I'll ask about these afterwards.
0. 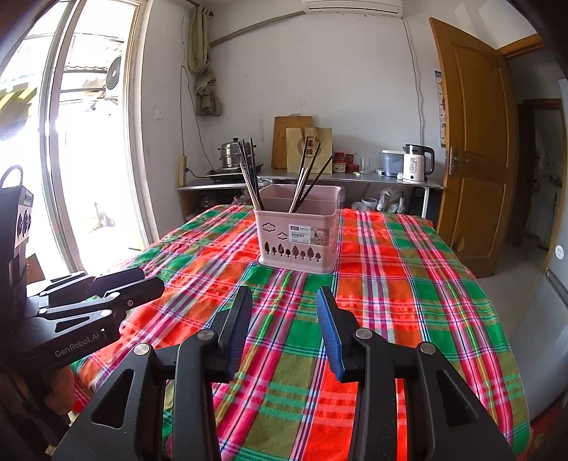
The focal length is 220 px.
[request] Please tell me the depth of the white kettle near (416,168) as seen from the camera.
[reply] About 107.2 centimeters
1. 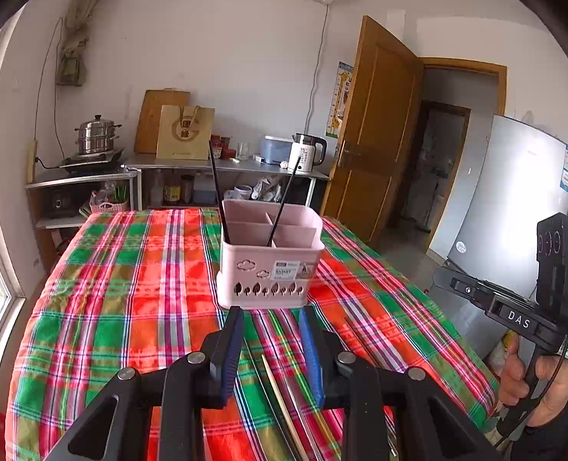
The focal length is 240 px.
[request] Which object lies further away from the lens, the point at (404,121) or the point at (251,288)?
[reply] The point at (404,121)
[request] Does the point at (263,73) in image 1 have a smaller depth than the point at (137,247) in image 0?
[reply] Yes
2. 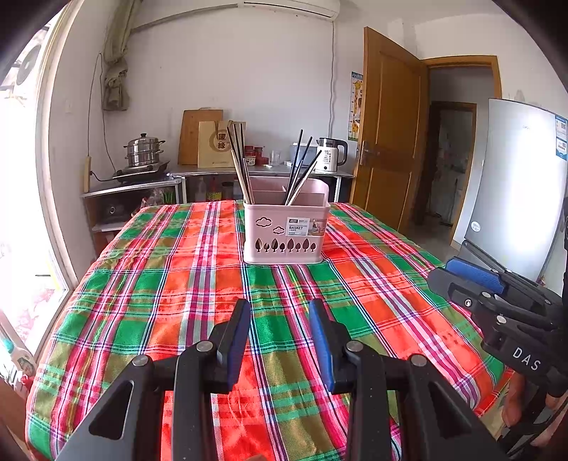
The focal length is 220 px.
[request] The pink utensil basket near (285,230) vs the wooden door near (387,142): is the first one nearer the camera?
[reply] Yes
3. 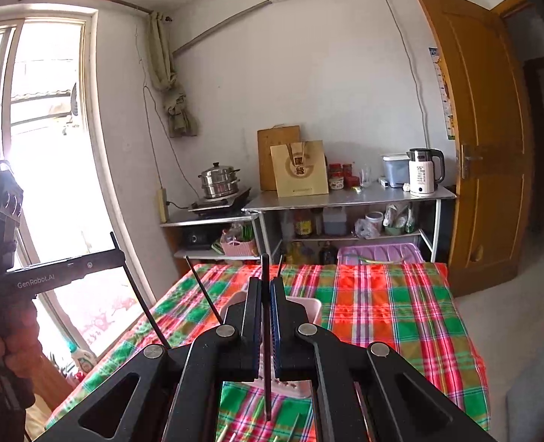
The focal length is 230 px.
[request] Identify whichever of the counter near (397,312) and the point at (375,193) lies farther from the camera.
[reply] The point at (375,193)
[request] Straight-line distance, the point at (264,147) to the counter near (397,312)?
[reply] About 139.6 centimeters
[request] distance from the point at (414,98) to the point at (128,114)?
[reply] About 189.2 centimeters
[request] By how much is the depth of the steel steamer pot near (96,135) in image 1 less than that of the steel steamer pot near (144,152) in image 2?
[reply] 19.7 centimeters
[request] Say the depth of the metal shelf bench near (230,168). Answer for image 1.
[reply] About 120.9 centimeters
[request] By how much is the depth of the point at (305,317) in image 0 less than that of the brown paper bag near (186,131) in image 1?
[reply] 87.9 centimeters
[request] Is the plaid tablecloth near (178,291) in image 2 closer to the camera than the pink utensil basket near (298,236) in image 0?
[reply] Yes
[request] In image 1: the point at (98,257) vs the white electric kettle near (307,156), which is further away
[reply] The white electric kettle near (307,156)
